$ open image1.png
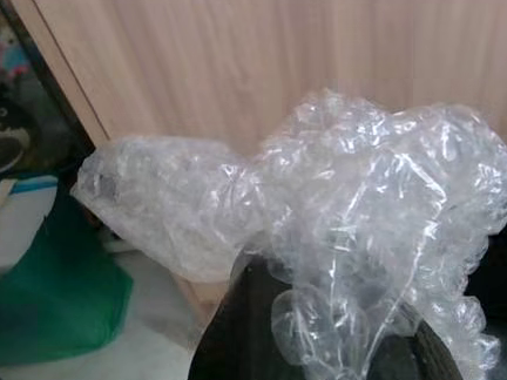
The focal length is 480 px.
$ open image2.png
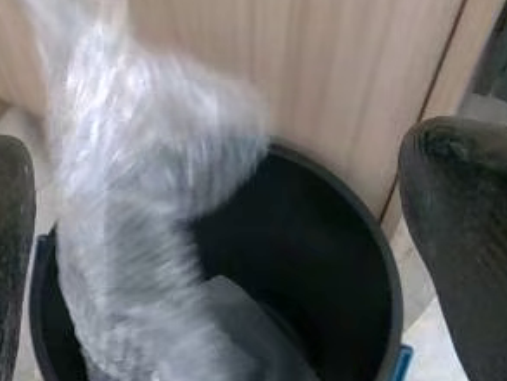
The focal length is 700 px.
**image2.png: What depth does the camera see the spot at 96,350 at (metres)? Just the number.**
0.439

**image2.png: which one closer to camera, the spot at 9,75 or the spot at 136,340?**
spot at 136,340

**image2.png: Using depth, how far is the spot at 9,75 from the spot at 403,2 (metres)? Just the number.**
0.526

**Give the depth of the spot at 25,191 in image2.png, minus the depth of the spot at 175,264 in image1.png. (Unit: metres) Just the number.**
-0.029

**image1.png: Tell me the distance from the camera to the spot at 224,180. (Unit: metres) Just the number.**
0.105

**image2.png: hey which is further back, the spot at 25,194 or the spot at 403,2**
spot at 403,2

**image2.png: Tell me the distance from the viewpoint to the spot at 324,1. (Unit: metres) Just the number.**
0.470

